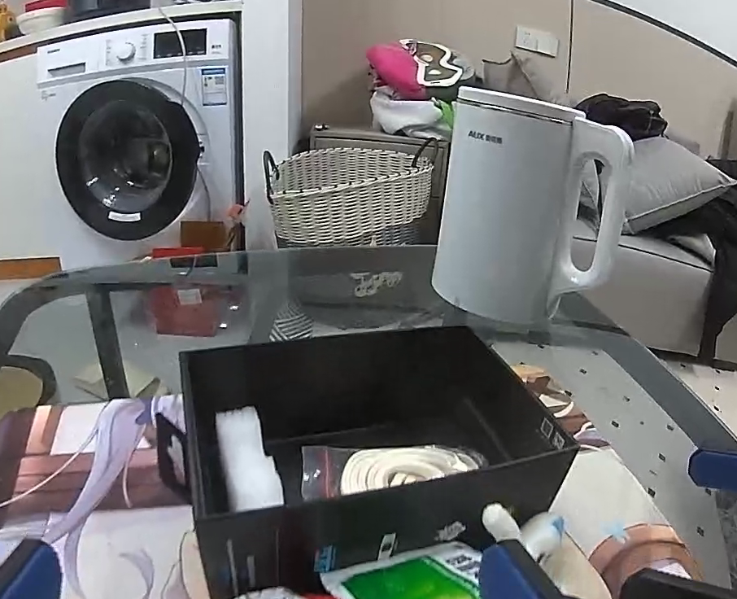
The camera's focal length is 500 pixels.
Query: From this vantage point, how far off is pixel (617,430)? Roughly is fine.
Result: Approx. 36 cm.
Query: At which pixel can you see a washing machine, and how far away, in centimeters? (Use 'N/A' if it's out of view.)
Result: (137,142), 139 cm
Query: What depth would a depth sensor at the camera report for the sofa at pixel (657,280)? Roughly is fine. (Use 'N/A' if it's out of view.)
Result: Approx. 131 cm.
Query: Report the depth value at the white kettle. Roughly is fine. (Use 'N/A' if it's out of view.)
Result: Approx. 46 cm.
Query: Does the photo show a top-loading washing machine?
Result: No.
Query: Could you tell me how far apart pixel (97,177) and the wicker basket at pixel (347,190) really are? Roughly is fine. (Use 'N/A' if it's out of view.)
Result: Approx. 78 cm.
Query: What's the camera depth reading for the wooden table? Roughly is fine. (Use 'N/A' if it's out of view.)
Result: N/A
